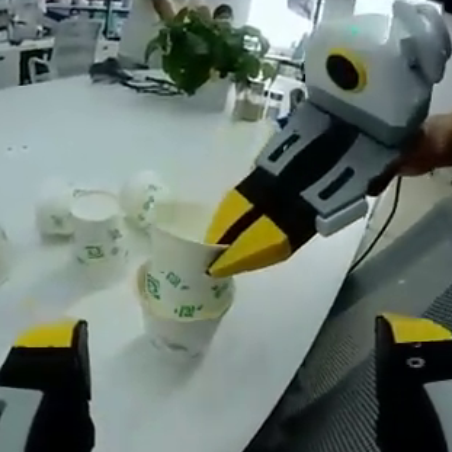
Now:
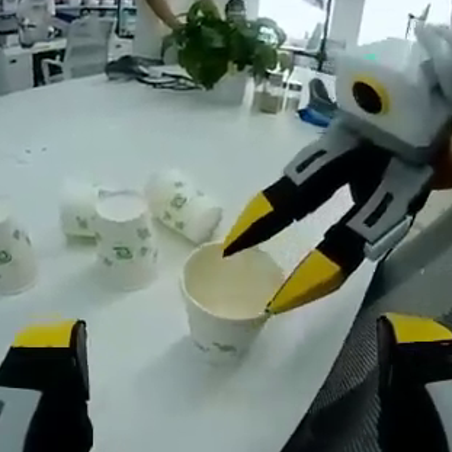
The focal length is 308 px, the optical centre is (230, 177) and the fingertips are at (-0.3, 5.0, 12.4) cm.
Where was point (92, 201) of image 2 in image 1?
[67, 200]
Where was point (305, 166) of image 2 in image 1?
[279, 154]
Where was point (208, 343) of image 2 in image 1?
[161, 341]
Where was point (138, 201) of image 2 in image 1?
[111, 202]
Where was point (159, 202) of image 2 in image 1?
[133, 205]
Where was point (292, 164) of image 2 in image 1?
[265, 152]
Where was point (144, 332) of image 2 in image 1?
[110, 329]
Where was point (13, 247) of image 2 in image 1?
out of view
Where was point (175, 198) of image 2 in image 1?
[148, 200]
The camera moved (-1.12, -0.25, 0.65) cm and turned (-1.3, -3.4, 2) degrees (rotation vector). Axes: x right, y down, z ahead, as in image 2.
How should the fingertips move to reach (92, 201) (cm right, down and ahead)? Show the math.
In image 1: (67, 200)
Lens distortion: too large to triangulate
Estimated depth ≈ 31.8 cm
Right of the camera ≈ -15.4 cm
Down from the camera ≈ 2.7 cm
From the fingertips = (right, down, depth) - fingertips = (-15.4, 2.7, 31.8) - (-0.3, 5.0, 12.4) = (-15.1, -2.3, 19.4) cm
Between the fingers? no
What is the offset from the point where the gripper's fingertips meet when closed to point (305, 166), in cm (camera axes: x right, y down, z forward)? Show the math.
In image 1: (279, 154)
Lens distortion: too large to triangulate
Estimated depth ≈ 21.7 cm
Right of the camera ≈ 5.5 cm
Down from the camera ≈ -0.8 cm
From the fingertips = (right, down, depth) - fingertips = (5.5, -0.8, 21.7) - (-0.3, 5.0, 12.4) = (5.8, -5.8, 9.3) cm
Between the fingers? no
